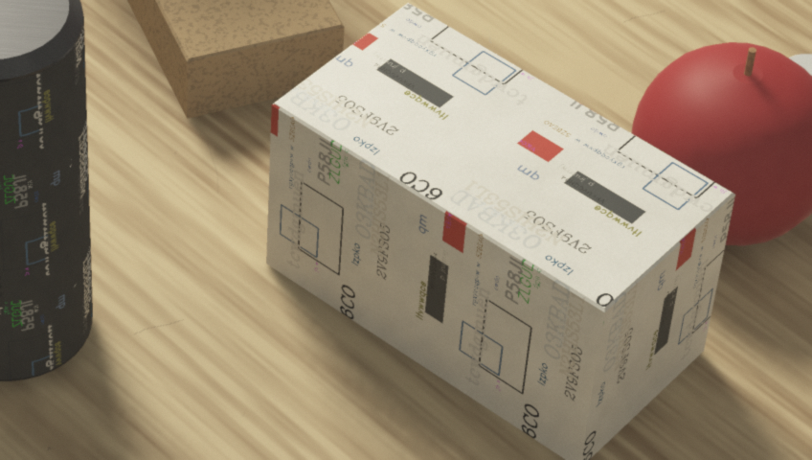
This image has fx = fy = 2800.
Seen from the camera, pixel column 691, row 166 lies at a depth of 894 mm.
Pixel column 212, row 382 lies at a distance from the box seen at column 494, row 230 of about 110 mm.
The box seen at column 494, row 230 has a depth from the camera of 830 mm.
Taking depth into account, pixel column 506, row 282 and pixel column 622, row 188 are 47 mm apart.
In the real scene, pixel column 691, row 166 and pixel column 96, row 82 are separated by 215 mm, point to point.
Between pixel column 652, row 343 and pixel column 617, row 118, the distance is 139 mm.
